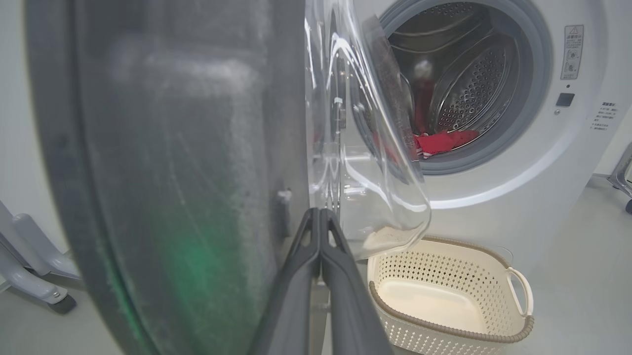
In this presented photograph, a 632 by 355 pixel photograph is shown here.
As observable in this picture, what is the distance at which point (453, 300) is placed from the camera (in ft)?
1.824

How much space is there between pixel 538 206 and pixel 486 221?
93 millimetres

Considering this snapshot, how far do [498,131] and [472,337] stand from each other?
1.149ft

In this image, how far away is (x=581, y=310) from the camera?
52.7 centimetres

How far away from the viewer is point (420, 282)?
588mm

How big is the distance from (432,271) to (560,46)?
0.482 meters

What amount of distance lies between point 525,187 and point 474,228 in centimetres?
12.4

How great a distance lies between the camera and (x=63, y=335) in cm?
50.4

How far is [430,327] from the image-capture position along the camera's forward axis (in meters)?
0.374

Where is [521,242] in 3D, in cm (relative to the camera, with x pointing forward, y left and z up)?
(50.1, -43.6, -10.8)

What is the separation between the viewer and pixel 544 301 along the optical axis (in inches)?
21.75

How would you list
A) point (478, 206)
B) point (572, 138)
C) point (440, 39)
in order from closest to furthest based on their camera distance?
point (572, 138) < point (478, 206) < point (440, 39)

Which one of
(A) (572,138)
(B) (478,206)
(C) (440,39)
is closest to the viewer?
(A) (572,138)

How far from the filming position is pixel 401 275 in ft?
1.948

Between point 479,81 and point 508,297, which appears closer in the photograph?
point 508,297

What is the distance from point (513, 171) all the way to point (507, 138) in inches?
2.78

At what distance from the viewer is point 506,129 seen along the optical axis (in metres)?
0.409

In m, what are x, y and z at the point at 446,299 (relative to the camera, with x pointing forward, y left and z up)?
(0.561, -0.304, -0.254)

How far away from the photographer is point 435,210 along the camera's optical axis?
0.507 metres

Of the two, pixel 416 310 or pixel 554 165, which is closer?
pixel 554 165

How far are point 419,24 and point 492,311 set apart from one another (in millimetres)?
682

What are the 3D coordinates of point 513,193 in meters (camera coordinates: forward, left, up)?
(0.446, -0.372, -0.003)

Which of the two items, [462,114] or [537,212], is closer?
[537,212]
